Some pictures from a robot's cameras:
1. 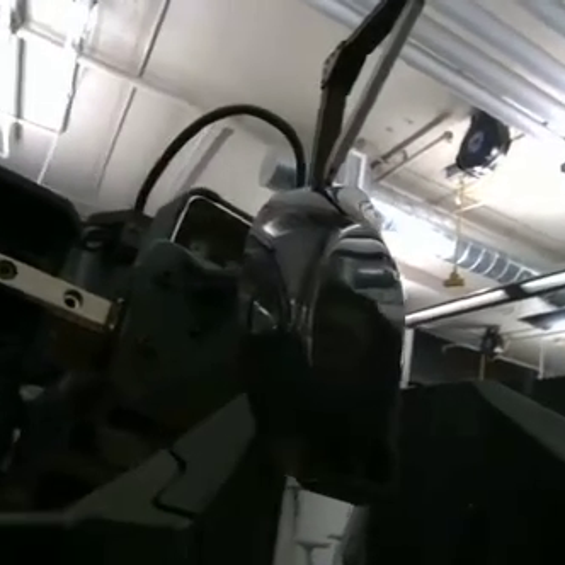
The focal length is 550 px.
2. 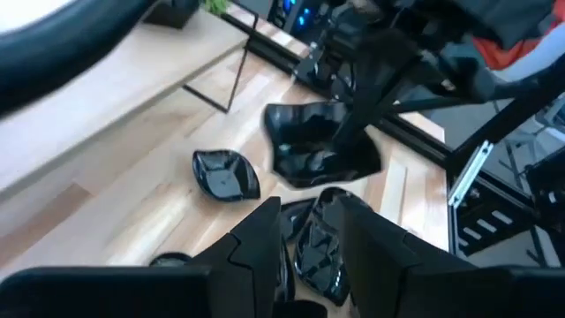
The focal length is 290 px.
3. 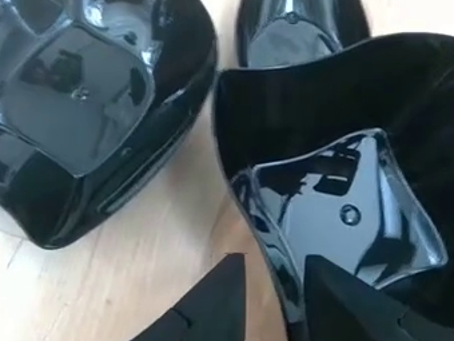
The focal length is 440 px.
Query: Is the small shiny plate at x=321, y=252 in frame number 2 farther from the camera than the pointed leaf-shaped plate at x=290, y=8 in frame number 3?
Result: Yes
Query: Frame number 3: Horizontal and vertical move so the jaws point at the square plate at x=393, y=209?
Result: 38mm to the right, 5mm up
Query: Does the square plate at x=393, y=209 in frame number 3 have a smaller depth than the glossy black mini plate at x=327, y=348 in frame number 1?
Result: No
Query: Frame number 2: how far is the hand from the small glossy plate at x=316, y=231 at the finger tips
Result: 297mm
